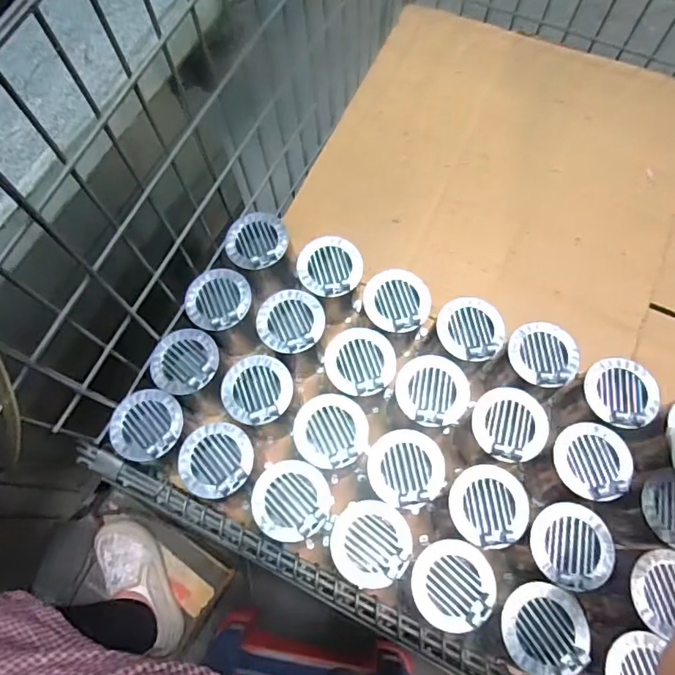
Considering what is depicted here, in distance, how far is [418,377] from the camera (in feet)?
2.057

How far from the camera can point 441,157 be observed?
86.7 centimetres

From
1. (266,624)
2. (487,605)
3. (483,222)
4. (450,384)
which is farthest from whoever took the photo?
(266,624)

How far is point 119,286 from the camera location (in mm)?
774

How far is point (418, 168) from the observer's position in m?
0.863

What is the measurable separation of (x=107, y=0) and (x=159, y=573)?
0.845m

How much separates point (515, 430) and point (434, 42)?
71.4 centimetres

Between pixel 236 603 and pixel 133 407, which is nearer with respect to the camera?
pixel 133 407

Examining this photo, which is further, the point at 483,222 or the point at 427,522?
the point at 483,222

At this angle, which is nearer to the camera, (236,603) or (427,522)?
(427,522)

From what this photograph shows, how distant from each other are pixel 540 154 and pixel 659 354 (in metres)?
0.371

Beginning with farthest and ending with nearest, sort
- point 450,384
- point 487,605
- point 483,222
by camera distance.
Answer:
point 483,222 > point 450,384 > point 487,605

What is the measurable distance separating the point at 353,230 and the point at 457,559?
0.495 meters

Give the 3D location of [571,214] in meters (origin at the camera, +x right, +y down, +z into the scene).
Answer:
(0.375, -0.196, 0.811)

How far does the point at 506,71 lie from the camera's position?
89.6 centimetres

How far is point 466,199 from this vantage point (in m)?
0.838

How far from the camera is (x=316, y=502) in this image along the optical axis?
1.869ft

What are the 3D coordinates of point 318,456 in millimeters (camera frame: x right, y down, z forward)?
(-22, 138, 587)

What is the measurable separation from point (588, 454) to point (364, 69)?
732 millimetres

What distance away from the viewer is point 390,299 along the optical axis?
2.142 feet

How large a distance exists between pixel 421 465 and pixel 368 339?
0.164m

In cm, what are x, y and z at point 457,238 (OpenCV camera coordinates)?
(19.4, -16.0, 81.4)

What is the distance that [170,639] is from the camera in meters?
0.833
